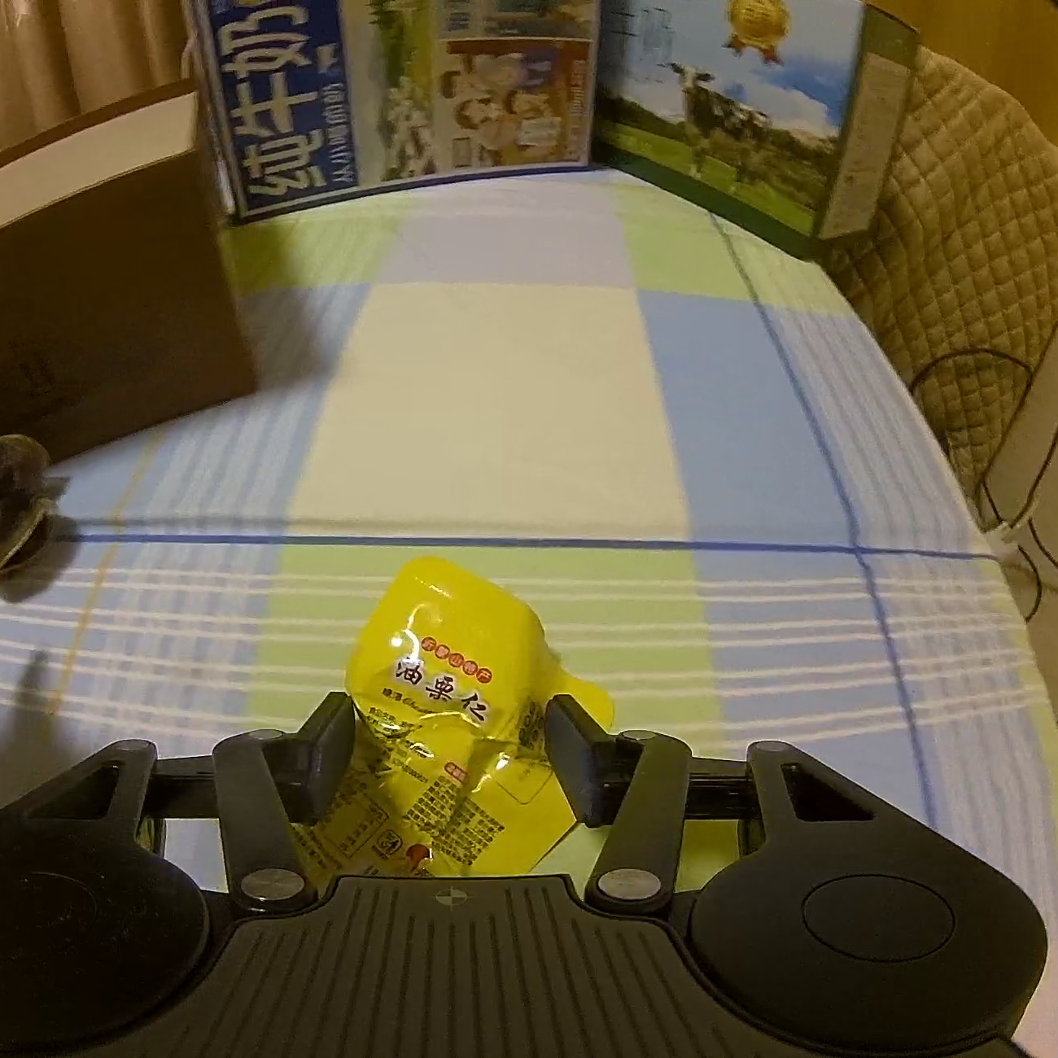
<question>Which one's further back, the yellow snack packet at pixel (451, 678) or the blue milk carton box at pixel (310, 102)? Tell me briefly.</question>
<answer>That's the blue milk carton box.</answer>
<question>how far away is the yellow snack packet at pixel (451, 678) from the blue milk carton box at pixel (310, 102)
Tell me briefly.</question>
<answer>Around 15.2 inches.</answer>
